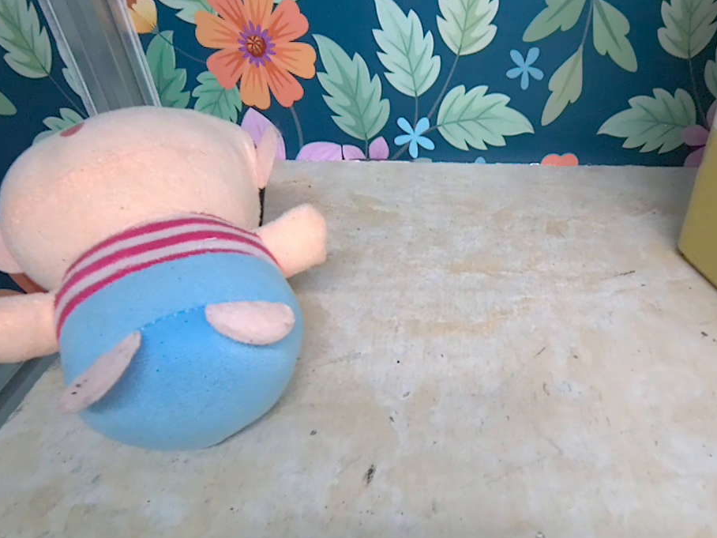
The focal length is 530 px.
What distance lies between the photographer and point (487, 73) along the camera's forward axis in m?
0.42

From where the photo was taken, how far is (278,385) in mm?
235

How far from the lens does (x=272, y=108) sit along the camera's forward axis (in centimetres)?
48.3

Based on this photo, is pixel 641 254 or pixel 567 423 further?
pixel 641 254

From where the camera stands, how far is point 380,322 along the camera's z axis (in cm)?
29.6

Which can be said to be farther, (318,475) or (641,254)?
(641,254)

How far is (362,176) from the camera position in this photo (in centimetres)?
44.2

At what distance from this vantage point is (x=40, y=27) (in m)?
0.42

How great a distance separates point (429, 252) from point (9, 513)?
232mm

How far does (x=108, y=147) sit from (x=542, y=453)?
0.739 ft

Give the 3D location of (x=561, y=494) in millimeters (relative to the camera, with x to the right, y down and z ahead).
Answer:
(81, 85, 194)

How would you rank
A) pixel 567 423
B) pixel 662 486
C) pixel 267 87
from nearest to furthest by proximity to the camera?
pixel 662 486, pixel 567 423, pixel 267 87

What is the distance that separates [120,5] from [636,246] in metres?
0.41

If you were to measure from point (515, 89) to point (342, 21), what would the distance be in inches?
5.49

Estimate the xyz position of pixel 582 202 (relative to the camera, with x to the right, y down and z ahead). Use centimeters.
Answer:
(16.5, -4.7, 37.2)

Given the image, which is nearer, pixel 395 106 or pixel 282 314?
pixel 282 314

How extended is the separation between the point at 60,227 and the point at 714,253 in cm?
31.2

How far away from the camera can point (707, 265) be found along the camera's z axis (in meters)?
0.27

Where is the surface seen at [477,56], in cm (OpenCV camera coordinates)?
(9.5, -15.4, 41.9)

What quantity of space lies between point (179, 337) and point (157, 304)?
0.01 meters

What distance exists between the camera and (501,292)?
0.986 feet

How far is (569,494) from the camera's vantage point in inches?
7.61

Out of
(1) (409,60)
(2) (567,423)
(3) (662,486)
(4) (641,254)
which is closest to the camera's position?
(3) (662,486)
